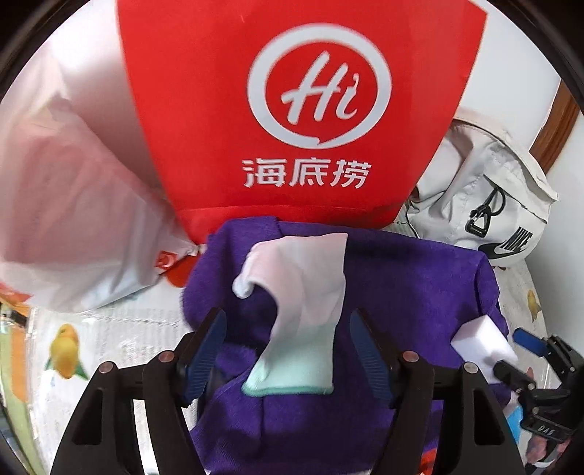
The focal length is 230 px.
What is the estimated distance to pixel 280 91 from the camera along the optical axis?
10.1cm

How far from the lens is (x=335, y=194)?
183 mm

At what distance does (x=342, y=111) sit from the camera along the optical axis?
11.5cm

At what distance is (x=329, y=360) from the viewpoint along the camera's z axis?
16.6cm

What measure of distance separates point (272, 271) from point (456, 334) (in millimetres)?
214

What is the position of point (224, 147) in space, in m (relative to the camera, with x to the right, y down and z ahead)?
(-0.042, -0.070, 0.131)

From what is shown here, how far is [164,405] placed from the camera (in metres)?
0.049

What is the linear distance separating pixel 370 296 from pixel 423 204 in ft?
0.437

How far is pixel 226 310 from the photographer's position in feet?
0.554

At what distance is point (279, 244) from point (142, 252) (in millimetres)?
125

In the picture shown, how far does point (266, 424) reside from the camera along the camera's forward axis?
139 millimetres

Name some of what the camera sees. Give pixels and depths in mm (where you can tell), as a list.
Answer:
- mint cuff (298, 362): 155 mm
- white plastic bag (73, 205)
- red paper bag (292, 110): 113 mm
- purple towel (394, 292): 213 mm

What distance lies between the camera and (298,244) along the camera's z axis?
0.532 feet

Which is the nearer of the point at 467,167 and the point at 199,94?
the point at 199,94

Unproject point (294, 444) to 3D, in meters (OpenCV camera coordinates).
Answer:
(0.005, 0.154, 0.132)

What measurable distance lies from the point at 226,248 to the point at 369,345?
0.448 feet

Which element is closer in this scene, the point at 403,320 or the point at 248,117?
the point at 248,117
